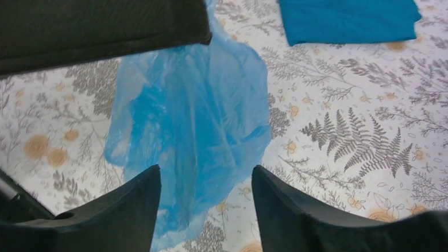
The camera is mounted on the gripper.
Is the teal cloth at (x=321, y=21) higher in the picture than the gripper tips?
Yes.
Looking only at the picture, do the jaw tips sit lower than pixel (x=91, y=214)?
No.
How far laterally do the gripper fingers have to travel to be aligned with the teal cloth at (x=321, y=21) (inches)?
7.6 inches right.
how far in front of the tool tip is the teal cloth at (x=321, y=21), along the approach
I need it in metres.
About 0.336 metres, forward only.
